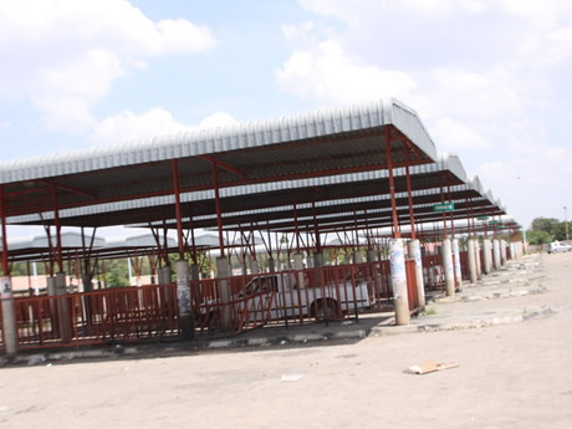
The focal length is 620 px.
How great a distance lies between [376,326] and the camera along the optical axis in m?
14.5

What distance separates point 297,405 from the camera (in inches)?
296

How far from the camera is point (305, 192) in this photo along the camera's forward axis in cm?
2469

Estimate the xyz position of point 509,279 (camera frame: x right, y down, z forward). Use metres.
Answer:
(10.48, 3.05, 29.49)

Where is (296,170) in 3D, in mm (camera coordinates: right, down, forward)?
(309, -1302, 18522)

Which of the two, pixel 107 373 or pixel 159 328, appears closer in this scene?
pixel 107 373

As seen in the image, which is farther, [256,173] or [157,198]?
[157,198]

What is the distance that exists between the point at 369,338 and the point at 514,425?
7461 millimetres

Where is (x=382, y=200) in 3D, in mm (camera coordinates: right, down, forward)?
(4564, -645, 29576)

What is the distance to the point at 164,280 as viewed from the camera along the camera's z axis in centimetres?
2161

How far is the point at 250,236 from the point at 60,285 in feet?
74.0

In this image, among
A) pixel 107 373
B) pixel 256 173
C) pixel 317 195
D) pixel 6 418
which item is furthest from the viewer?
pixel 317 195

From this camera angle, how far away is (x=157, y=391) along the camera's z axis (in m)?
9.51

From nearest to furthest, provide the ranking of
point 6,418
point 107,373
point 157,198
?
point 6,418
point 107,373
point 157,198

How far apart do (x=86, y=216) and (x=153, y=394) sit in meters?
16.1

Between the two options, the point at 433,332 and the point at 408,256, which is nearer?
the point at 433,332

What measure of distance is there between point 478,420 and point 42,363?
11.7 metres

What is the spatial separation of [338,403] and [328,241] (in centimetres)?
4968

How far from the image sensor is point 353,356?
1105 centimetres

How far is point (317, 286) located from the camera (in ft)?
54.2

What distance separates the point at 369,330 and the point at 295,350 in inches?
86.0

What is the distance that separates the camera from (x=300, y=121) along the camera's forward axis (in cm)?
1283

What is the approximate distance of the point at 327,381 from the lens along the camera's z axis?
893 centimetres
